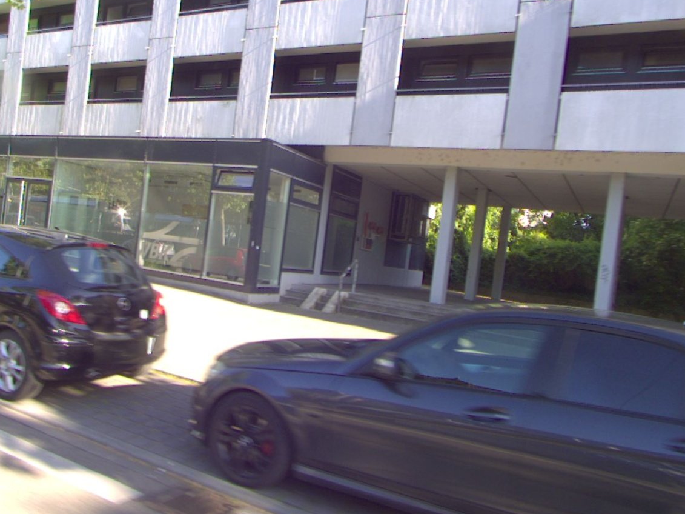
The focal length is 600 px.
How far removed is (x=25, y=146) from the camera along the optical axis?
1932 cm

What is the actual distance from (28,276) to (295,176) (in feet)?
40.2

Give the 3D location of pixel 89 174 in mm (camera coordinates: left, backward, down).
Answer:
(8814, -19942, -2776)

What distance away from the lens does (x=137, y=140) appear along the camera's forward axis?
17162 millimetres

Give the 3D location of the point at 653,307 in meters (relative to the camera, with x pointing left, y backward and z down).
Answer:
(-13.62, -28.55, 2.16)

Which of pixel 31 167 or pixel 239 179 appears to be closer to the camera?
pixel 239 179

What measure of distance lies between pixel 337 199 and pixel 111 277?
1429 cm

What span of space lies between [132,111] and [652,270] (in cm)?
2412

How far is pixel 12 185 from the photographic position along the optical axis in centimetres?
2144

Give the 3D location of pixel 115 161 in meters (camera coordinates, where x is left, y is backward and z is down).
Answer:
(7.02, -17.77, -2.84)

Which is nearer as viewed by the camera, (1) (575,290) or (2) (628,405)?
(2) (628,405)

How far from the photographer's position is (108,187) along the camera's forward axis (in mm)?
20810

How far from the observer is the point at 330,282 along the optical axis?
65.1ft

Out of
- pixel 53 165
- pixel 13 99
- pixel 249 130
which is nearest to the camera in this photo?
pixel 249 130

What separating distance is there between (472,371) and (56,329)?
3.44 metres

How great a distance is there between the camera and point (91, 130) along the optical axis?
2101 centimetres

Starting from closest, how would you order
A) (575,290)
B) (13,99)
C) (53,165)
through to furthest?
(53,165)
(13,99)
(575,290)

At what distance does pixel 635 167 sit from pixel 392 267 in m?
11.3

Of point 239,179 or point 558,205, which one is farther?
point 558,205

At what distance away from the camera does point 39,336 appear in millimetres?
4722

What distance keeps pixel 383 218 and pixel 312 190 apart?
5.45m

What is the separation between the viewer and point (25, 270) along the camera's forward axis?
16.5ft

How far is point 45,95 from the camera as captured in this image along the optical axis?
24186 millimetres
